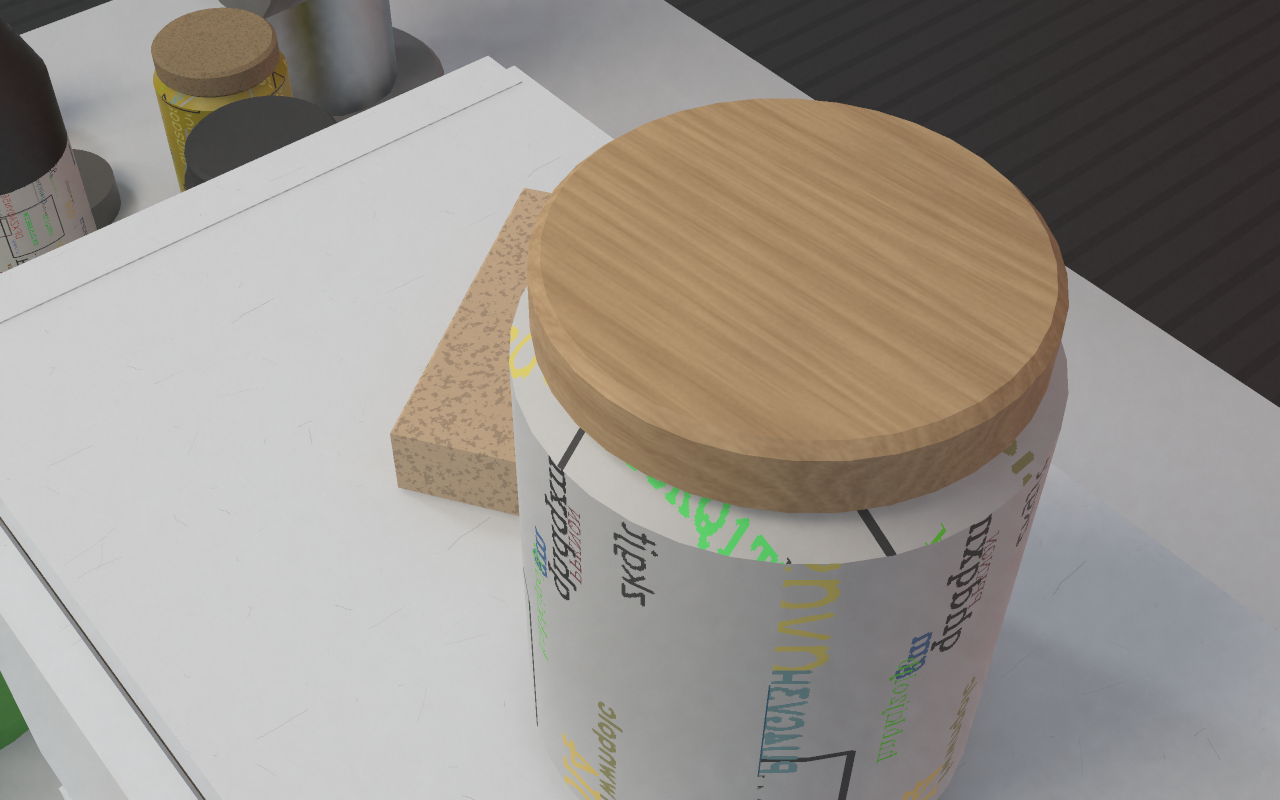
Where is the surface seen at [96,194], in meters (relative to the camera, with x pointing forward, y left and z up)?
(0.928, 0.320, 0.121)

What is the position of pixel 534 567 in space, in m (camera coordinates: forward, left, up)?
(0.270, 0.018, -0.029)

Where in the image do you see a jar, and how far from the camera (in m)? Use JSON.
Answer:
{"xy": [778, 451], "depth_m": 0.214}

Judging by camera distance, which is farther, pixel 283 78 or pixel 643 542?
pixel 283 78

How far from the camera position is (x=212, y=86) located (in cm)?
80.7

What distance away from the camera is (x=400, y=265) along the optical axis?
1.374ft

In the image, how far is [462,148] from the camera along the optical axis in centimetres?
45.4

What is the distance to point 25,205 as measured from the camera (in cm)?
73.2

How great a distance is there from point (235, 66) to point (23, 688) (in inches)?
18.18

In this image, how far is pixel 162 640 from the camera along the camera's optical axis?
1.099ft

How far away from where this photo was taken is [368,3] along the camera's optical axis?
92.1 centimetres

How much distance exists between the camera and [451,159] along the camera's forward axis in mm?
450

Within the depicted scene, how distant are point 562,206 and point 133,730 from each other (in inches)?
6.69

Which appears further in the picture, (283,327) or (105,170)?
(105,170)

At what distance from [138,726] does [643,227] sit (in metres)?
0.177

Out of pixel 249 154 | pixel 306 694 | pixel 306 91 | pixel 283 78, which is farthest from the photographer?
pixel 306 91

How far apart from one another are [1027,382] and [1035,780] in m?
0.122

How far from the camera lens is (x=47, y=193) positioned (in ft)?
2.421
